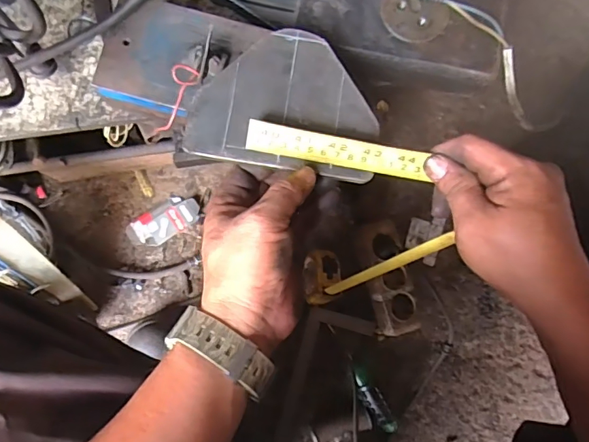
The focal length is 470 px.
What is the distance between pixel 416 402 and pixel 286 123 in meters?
0.521

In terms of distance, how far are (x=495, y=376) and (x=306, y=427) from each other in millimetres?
295

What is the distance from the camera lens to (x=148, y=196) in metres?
0.696

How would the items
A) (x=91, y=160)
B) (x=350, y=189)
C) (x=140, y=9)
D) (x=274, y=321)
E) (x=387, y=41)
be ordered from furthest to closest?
(x=350, y=189)
(x=91, y=160)
(x=387, y=41)
(x=140, y=9)
(x=274, y=321)

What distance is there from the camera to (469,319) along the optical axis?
73.2 cm

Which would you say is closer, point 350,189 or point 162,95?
point 162,95

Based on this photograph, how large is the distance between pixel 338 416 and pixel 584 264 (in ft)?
1.533

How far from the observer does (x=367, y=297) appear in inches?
27.76

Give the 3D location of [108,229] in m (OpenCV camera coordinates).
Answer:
(-0.274, 0.012, 0.683)

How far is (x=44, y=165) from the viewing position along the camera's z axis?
603mm

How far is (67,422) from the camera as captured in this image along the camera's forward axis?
0.276m

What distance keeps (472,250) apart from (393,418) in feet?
1.500

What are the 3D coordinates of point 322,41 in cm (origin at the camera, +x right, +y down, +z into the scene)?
(2.1, -13.6, 36.3)

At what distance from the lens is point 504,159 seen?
1.041 ft

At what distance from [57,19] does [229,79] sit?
0.588 feet

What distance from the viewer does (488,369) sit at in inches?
28.81

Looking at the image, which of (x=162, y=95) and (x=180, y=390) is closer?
(x=180, y=390)

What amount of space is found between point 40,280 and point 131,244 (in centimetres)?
15.4

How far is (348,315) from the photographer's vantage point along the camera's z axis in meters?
0.705

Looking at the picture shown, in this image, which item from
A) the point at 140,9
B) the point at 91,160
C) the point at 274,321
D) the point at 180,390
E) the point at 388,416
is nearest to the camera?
the point at 180,390

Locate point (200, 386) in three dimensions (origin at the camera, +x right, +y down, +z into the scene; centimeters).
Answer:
(-5.6, 9.7, 27.6)

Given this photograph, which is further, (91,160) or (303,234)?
(91,160)

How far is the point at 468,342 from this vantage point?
2.403 feet
